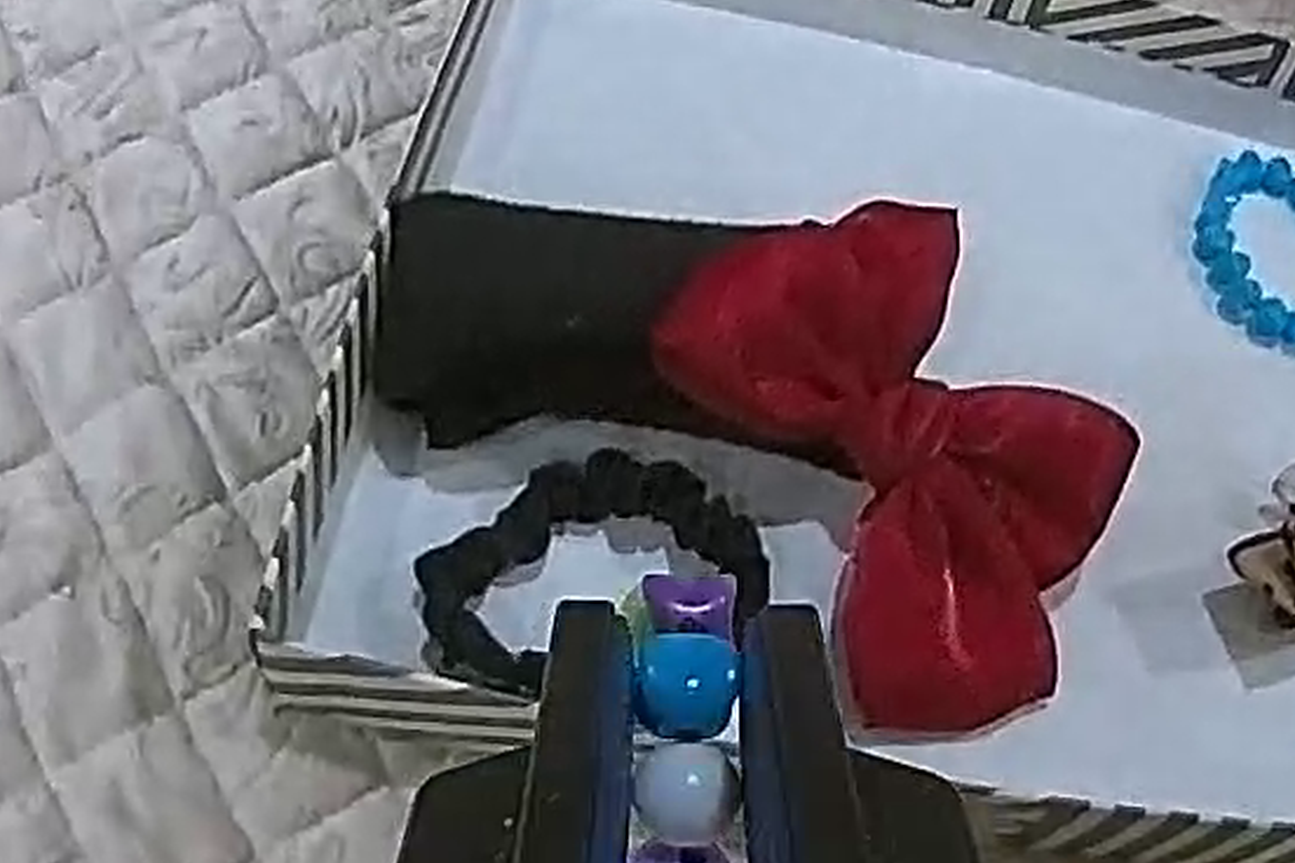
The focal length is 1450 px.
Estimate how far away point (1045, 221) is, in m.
0.374
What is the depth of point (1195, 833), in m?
0.248
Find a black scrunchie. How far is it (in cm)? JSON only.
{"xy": [606, 484], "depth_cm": 29.9}
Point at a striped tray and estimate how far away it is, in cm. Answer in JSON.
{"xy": [660, 50], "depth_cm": 39.1}
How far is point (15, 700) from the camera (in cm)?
26.4
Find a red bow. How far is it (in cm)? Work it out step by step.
Position in the image: (803, 336)
Edge pixels: (792, 226), (1054, 666)
Size in the image = √((1054 − 792)² + (666 − 226)²) = 512 px
Physical size ≈ 10.6 cm
Distance = focal length × physical size / size in the image = 1450 × 10.6 / 512 = 30.0 cm
